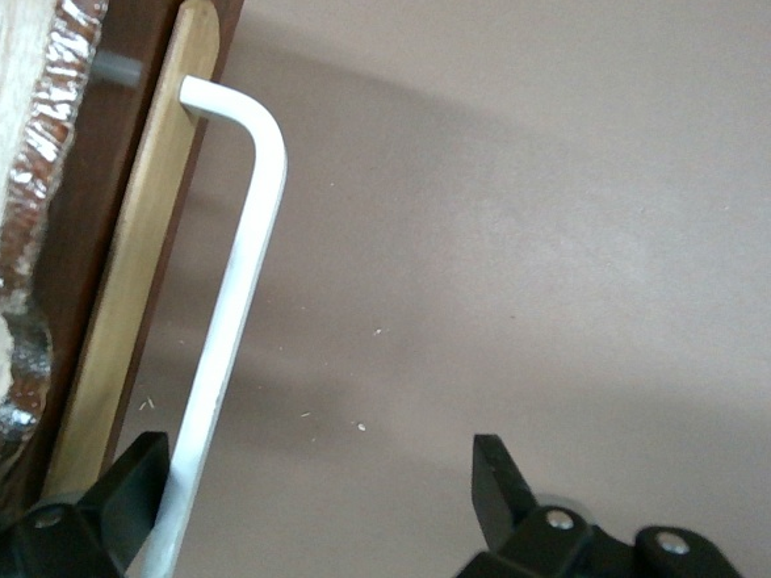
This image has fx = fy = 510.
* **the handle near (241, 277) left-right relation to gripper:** left
